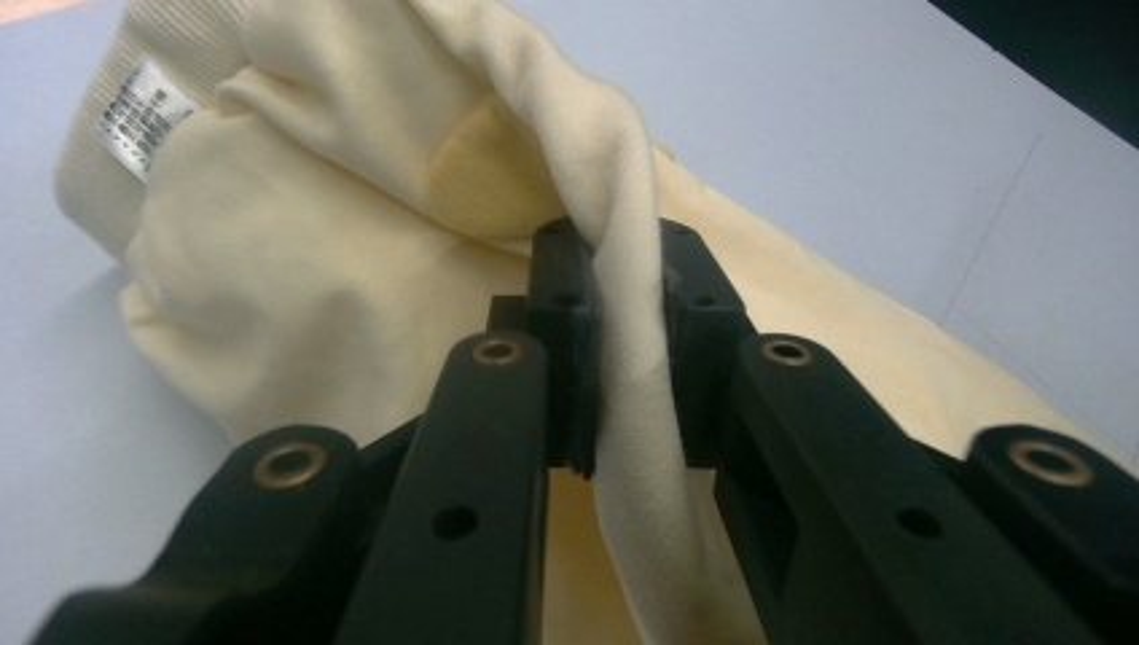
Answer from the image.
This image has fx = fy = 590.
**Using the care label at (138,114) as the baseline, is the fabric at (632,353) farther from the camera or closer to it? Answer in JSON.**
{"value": "closer"}

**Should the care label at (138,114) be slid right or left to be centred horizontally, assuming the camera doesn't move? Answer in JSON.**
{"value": "right"}

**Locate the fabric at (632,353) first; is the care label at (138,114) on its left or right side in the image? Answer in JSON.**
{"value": "left"}

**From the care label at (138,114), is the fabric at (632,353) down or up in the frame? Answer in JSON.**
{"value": "down"}

